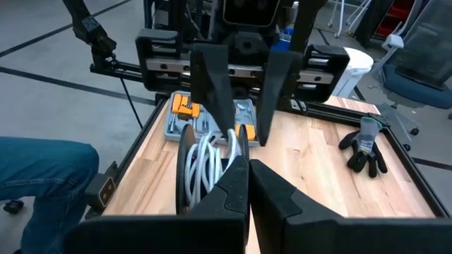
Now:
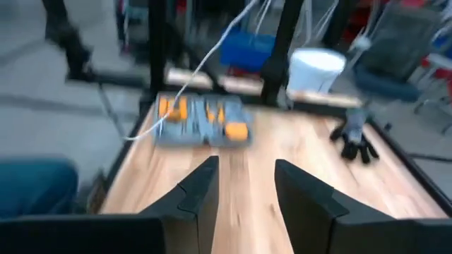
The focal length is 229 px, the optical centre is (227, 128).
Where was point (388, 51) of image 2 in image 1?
[424, 51]
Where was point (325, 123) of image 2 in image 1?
[337, 130]
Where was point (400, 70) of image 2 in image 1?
[436, 72]
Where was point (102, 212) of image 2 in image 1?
[112, 199]
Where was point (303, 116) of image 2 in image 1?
[315, 121]
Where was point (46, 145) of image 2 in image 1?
[74, 124]
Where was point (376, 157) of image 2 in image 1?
[385, 171]
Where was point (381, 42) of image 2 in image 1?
[417, 41]
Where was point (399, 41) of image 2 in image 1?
[439, 41]
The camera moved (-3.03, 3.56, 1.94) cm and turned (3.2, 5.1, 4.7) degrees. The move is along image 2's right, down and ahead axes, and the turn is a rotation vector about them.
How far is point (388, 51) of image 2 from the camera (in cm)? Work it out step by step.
Same point in image 1: (424, 51)
Lens distortion: small
Without the rotation = (424, 51) rotated by (-3.2, -5.1, -4.7) degrees = (382, 56)
Shift in x = 382 - 388 = -6 px, too small to triangulate
Depth ~ 201.1 cm
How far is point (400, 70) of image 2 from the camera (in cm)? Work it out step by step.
Same point in image 1: (436, 72)
Lens distortion: small
Without the rotation = (436, 72) rotated by (-3.2, -5.1, -4.7) degrees = (395, 74)
Shift in x = 395 - 400 = -5 px, too small to triangulate
Depth ~ 203.1 cm
